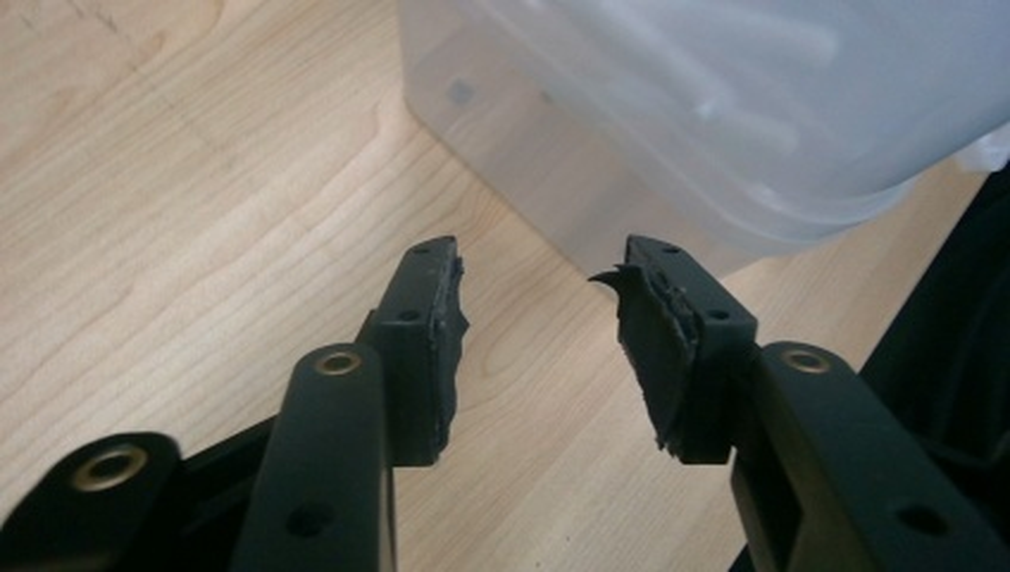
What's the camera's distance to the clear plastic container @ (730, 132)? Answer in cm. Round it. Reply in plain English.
The camera is 13 centimetres from the clear plastic container @ (730, 132).

